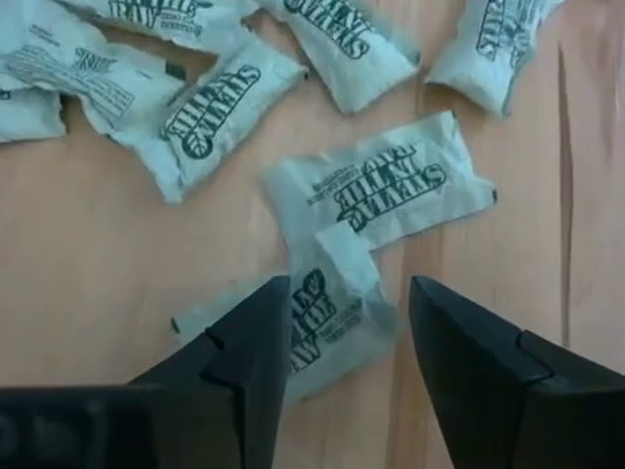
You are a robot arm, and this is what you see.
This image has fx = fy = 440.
- Find the gripper displacement, left-right and up-down in the camera view, that aligns it with the packet at (x=483, y=60). (in meters) Format: JSON Count right and down as positive.
- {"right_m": 0.036, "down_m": -0.056}
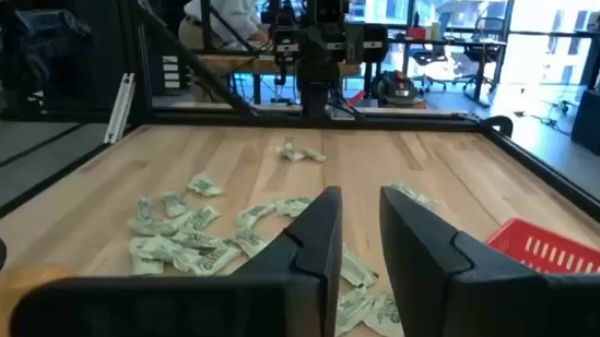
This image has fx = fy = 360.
- Find the gripper displacement, left-right and up-down in the camera view, that aligns it with the red basket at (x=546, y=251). (in meters) Format: JSON Count right and down as positive.
- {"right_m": 0.185, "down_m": 0.150}
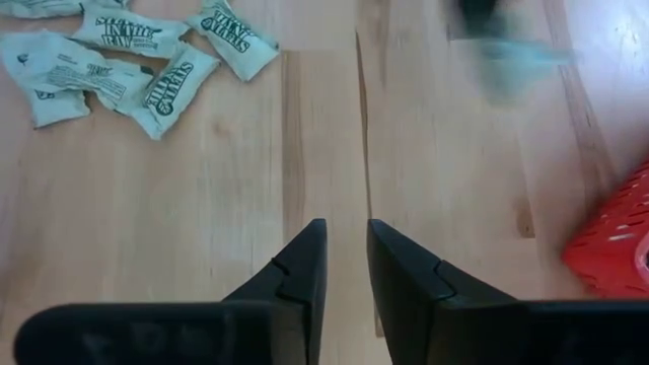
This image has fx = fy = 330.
- Find the gripper displacement, left-right and up-down in the camera view, that aligns it with the red basket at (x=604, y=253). (in meters) Format: JSON Count right and down as positive.
- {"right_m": 0.106, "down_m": 0.020}
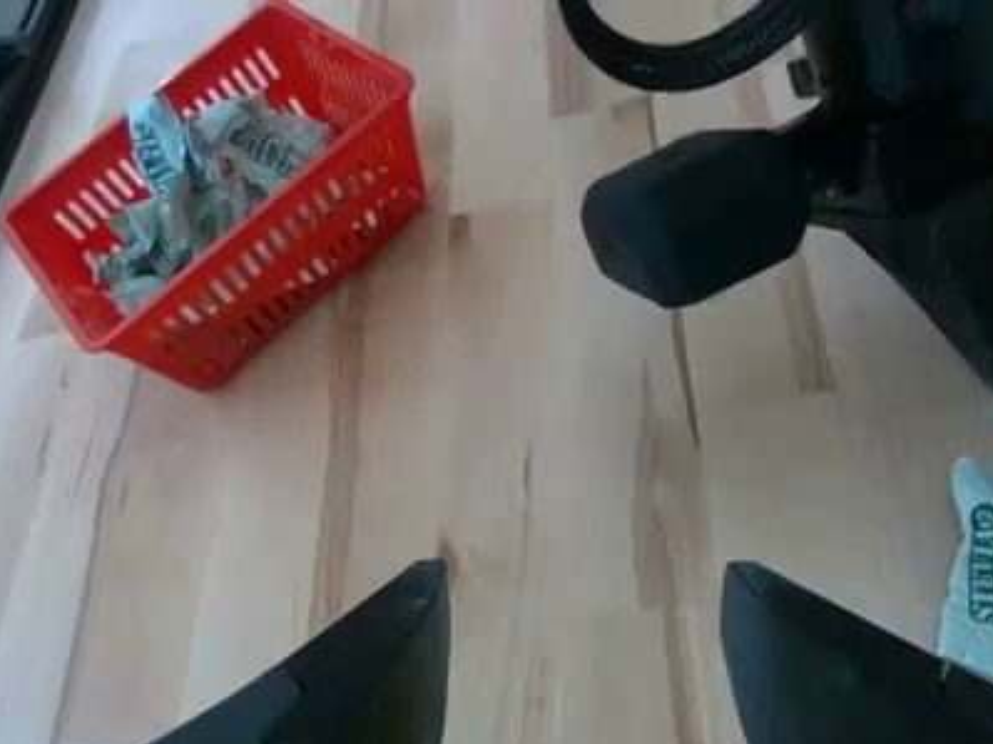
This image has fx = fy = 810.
- Find the gripper displacement, left-right and up-down in the camera view, that aligns it with the red basket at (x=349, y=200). (in meters) Format: JSON Use signs: + is right and down.
- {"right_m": -0.074, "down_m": -0.042}
